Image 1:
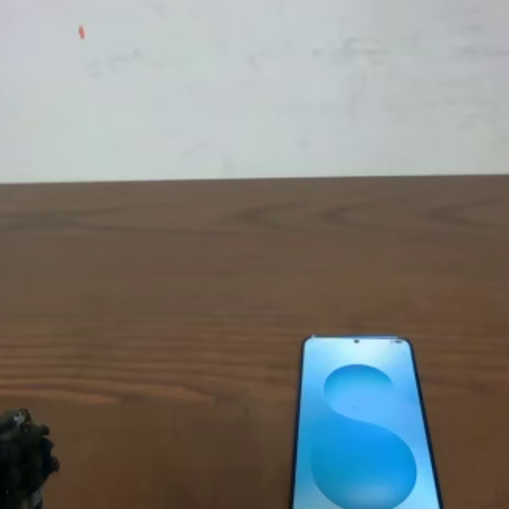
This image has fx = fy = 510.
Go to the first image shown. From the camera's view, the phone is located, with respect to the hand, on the right.
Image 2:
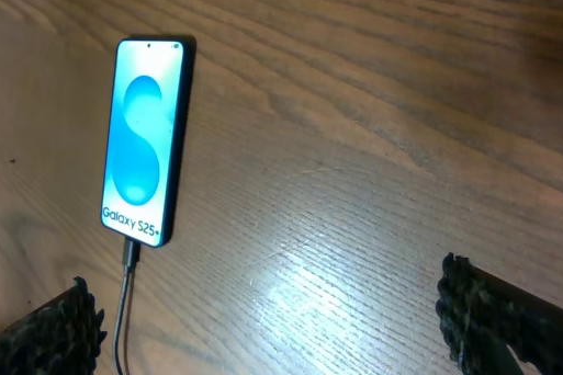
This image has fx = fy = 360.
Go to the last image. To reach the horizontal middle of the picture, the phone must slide right.
